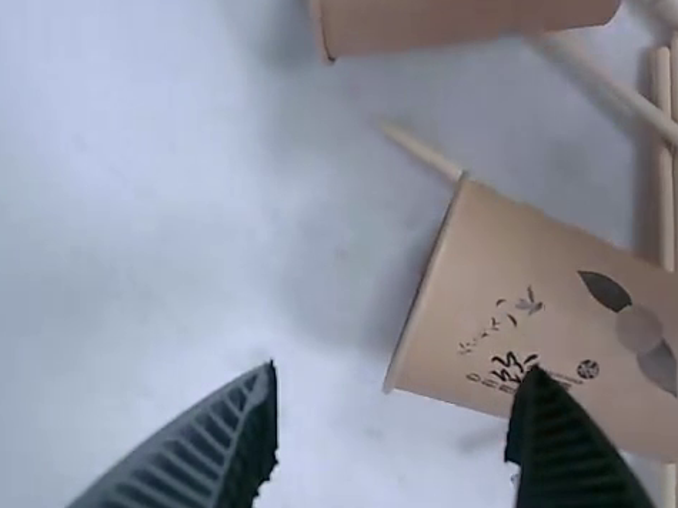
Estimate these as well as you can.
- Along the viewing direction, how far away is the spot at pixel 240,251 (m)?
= 0.247
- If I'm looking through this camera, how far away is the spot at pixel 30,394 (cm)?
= 26.8
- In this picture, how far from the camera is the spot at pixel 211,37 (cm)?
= 24.1
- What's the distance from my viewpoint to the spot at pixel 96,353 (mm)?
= 261
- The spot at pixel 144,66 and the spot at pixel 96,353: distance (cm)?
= 11.6
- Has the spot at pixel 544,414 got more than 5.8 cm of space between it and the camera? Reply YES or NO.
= YES
